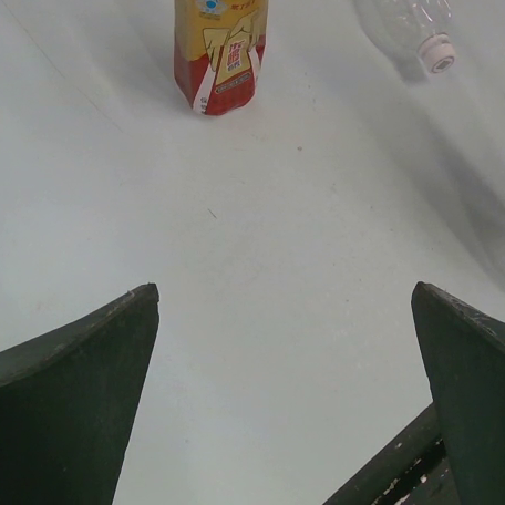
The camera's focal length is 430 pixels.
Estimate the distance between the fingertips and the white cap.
About 37 centimeters
